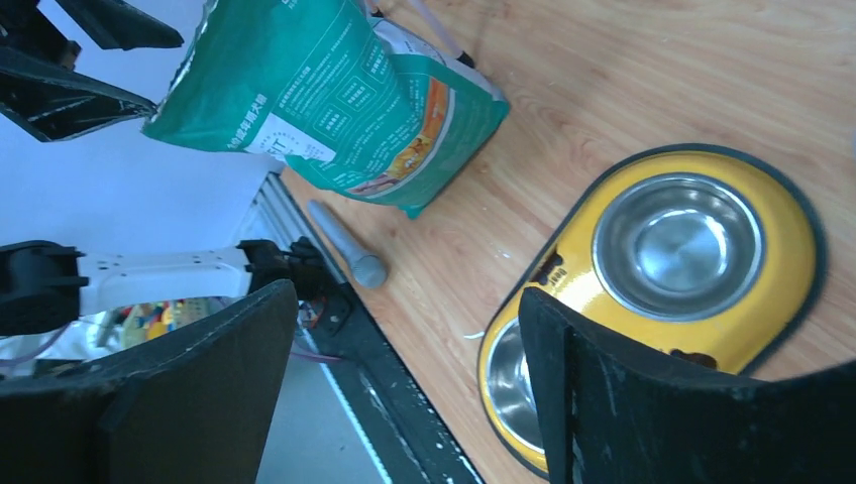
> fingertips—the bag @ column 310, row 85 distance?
300 millimetres
